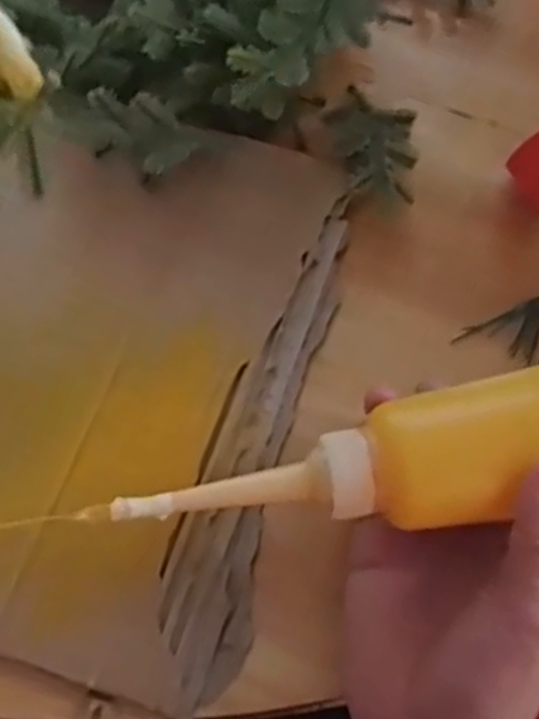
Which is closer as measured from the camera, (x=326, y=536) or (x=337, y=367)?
(x=326, y=536)

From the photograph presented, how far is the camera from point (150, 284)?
0.384m

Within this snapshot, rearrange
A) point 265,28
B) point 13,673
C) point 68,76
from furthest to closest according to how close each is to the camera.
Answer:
point 68,76, point 265,28, point 13,673

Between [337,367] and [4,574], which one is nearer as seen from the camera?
[4,574]

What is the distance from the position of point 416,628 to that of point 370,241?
183mm

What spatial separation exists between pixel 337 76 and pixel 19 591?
30.3 centimetres

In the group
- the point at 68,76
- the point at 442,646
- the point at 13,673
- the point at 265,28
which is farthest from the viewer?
the point at 68,76

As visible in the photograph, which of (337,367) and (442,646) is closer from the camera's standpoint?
(442,646)

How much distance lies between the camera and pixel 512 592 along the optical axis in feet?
0.879

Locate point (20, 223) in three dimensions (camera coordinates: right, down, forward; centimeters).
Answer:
(-12.0, -6.6, 40.1)

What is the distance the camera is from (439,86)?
1.442 feet

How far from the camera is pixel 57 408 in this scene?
1.204ft

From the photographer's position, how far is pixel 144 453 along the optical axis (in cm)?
35.4

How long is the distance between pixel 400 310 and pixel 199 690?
0.182m

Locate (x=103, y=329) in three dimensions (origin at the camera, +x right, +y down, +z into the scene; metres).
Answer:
(-0.075, -0.014, 0.379)

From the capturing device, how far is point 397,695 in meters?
0.291

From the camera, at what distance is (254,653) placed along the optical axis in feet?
1.078

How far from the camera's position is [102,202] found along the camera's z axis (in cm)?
39.9

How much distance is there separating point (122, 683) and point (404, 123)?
278 mm

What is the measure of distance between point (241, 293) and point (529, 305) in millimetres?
135

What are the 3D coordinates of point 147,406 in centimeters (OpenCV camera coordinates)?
(-5.2, 2.0, 36.2)

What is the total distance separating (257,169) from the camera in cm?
40.2

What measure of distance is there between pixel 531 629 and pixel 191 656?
0.132 metres
